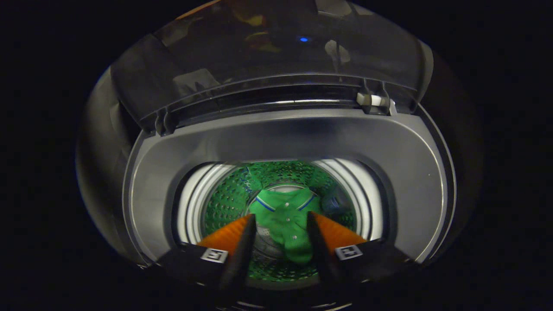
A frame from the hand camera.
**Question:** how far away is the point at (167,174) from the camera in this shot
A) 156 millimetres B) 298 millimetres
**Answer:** A) 156 millimetres

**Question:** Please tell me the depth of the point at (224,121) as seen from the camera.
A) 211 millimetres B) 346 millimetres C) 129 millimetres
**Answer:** C) 129 millimetres

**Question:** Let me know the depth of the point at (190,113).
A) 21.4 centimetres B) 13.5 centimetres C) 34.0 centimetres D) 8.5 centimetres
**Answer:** B) 13.5 centimetres

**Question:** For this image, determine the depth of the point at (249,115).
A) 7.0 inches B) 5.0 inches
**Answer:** B) 5.0 inches

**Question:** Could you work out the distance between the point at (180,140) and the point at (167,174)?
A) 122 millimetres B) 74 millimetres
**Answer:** B) 74 millimetres

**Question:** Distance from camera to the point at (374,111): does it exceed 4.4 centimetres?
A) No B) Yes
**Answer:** B) Yes

